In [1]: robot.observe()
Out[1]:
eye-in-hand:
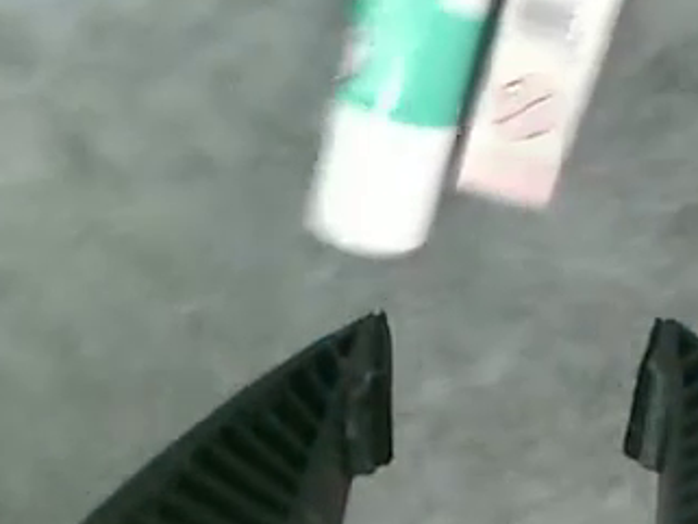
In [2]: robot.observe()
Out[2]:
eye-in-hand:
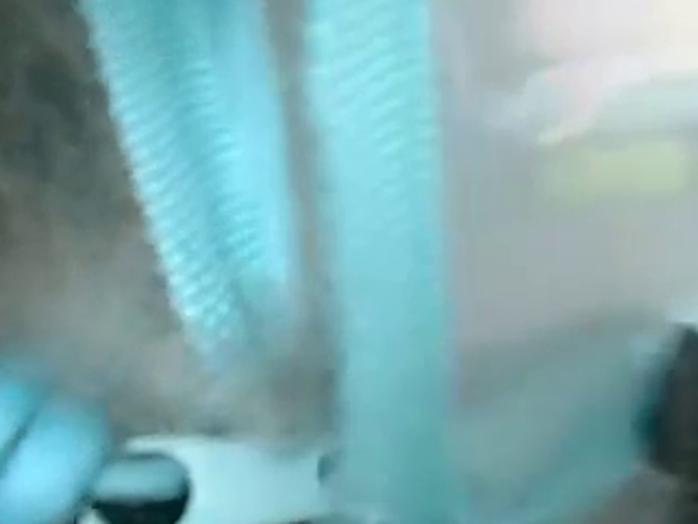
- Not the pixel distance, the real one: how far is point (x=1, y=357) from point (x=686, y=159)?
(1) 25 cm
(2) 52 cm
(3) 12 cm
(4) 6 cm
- 3
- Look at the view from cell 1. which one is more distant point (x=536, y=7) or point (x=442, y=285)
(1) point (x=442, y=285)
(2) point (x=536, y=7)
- 1
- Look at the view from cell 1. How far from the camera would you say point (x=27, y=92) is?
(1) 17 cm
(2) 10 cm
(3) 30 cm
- 1
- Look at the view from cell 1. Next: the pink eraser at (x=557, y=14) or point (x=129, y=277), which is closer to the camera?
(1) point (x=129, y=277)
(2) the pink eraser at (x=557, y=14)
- 2
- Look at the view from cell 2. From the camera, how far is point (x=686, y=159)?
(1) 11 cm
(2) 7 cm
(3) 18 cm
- 3
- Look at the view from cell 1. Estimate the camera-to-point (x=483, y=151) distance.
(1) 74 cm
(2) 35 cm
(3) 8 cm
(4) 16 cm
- 4
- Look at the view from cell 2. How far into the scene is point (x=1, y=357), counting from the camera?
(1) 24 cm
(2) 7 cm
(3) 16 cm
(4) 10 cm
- 3
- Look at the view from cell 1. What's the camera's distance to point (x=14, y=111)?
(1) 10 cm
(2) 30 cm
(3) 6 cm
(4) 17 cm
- 4
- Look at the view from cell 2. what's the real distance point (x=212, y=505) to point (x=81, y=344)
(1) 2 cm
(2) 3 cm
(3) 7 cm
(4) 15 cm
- 3
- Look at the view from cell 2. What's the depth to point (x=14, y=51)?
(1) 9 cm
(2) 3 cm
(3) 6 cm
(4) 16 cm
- 4
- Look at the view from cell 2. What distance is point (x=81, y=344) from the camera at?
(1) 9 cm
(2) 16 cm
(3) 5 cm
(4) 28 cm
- 2
